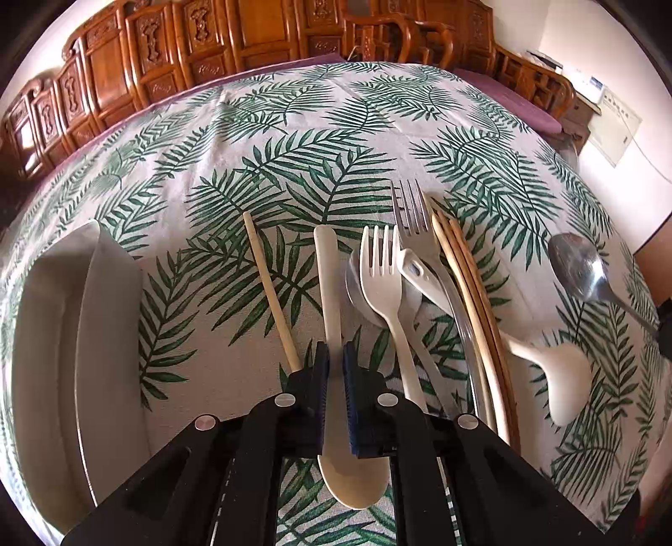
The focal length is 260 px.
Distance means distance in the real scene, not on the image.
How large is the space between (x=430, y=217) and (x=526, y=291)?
0.089m

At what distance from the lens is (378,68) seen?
1.162 ft

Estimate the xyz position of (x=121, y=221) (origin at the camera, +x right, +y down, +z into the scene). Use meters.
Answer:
(-0.207, -0.063, 0.180)

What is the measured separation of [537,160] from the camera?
9.16 inches

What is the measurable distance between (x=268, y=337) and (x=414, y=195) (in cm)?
14.5

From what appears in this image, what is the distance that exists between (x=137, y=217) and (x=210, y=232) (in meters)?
0.095

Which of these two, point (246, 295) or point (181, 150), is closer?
point (246, 295)

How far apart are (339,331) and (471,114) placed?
36.9 centimetres

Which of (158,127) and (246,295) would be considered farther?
(158,127)

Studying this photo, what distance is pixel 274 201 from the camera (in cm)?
18.0

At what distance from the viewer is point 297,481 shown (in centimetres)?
9.8

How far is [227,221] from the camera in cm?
17.2

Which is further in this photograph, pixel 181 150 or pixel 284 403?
pixel 181 150

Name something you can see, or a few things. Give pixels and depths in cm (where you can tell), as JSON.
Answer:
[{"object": "cream fork", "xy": [380, 272], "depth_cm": 14.0}, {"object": "metal fork", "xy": [410, 209], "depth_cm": 17.6}, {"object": "white plate", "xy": [63, 357]}, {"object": "metal spoon", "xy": [576, 264]}, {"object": "single chopstick", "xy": [269, 285], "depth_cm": 14.4}, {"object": "cream plastic spoon", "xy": [328, 268], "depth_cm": 14.5}]

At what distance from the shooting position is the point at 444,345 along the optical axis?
13.0cm

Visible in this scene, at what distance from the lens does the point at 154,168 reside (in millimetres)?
215

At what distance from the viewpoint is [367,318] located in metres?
0.138

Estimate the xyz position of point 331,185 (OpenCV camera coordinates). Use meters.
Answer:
(-0.003, -0.077, 0.187)
